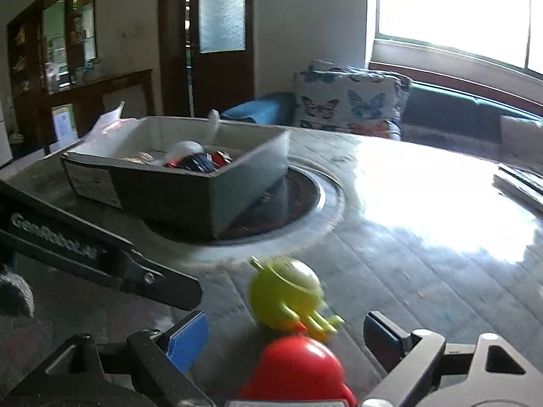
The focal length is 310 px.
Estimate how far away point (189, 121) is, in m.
0.47
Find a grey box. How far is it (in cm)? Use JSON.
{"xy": [200, 205], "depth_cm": 29.5}
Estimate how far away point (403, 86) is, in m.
1.48
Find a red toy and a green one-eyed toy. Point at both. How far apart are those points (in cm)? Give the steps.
Red toy: at (296, 367), depth ≈ 14.3 cm
Green one-eyed toy: at (284, 291), depth ≈ 19.0 cm
Offset in the image plane ≈ 3.1 cm
Depth offset = 19.0 - 14.3 = 4.7 cm
Distance = sqrt(offset in the image plane^2 + depth offset^2) = sqrt(3.1^2 + 4.7^2) = 5.6 cm
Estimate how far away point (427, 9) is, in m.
1.85
